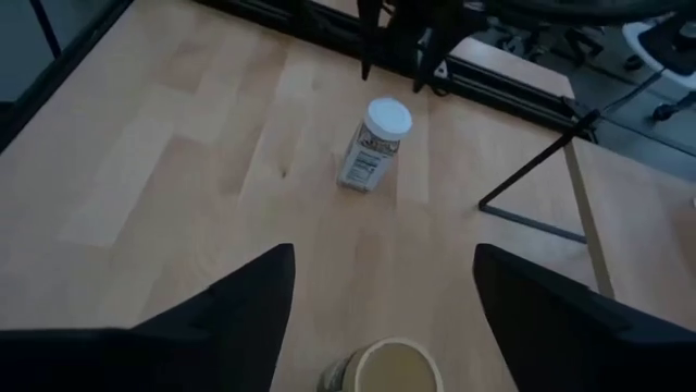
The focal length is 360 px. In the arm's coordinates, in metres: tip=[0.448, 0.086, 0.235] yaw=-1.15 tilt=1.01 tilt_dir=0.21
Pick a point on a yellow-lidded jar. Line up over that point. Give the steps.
Yellow-lidded jar: pixel (388, 368)
Going straight down, the gripper lands at: (276, 375)
Error right in the picture ≈ 0.054 m
Error up in the picture ≈ -0.009 m
Picture right, in the arm's axes = (cos(yaw), sin(yaw)) = (cos(-1.15), sin(-1.15)) = (0.408, -0.913)
Picture up, in the arm's axes = (-sin(yaw), cos(yaw)) = (0.913, 0.408)
Move = error right × picture right + error up × picture up = 0.054 × (0.408, -0.913) + (-0.009) × (0.913, 0.408) = (0.014, -0.053) m
Goal = tip + move = (0.448, 0.086) + (0.014, -0.053) = (0.462, 0.033) m
Length of the move = √(0.014² + (-0.053)²) = 0.055 m
Lined up before the move (within 0.02 m)? 0.055 ≥ 0.02, so no
